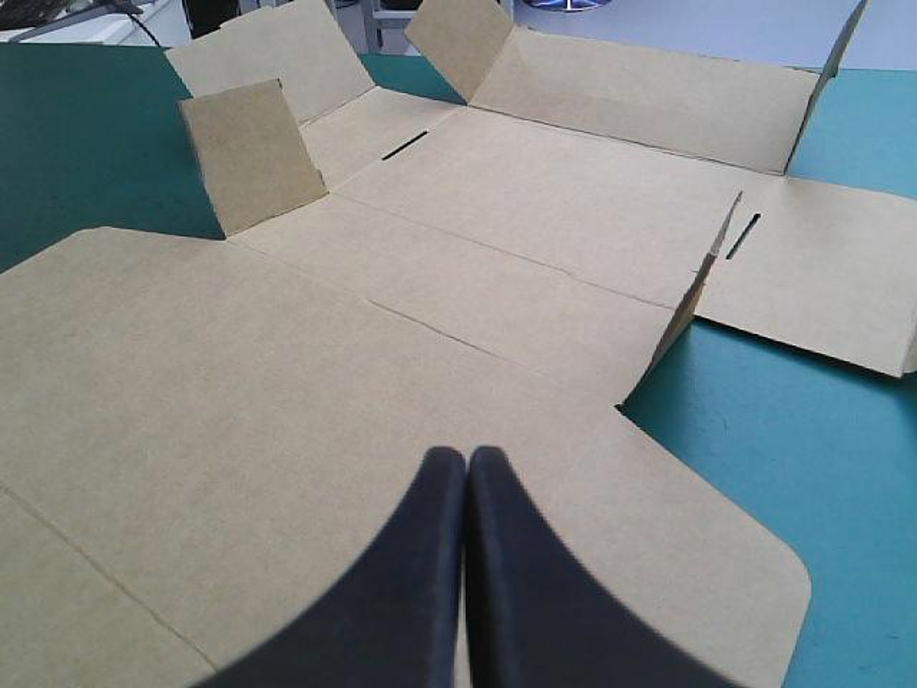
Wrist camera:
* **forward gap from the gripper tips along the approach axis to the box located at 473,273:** 31.9 centimetres
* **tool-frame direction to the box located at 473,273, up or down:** down
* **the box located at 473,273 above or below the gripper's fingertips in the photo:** above
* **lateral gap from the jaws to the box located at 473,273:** 0.8 centimetres to the right
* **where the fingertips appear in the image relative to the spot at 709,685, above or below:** above
